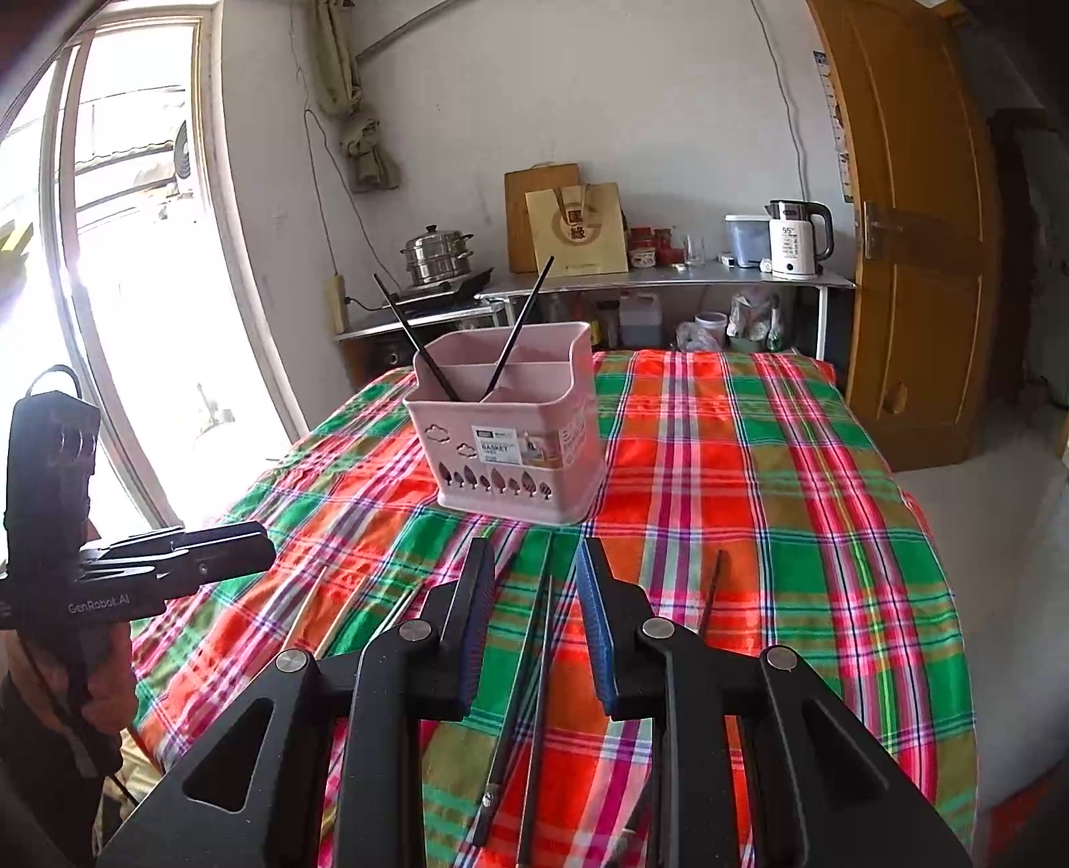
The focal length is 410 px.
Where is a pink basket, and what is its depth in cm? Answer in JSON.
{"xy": [521, 453], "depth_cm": 31.0}
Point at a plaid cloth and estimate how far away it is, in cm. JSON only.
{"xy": [743, 456], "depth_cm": 35.6}
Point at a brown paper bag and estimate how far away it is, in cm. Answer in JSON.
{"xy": [576, 224], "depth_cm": 121.4}
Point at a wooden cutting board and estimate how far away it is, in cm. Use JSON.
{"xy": [525, 182], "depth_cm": 138.3}
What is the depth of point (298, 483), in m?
0.465
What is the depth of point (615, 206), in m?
1.155
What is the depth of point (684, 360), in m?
0.569
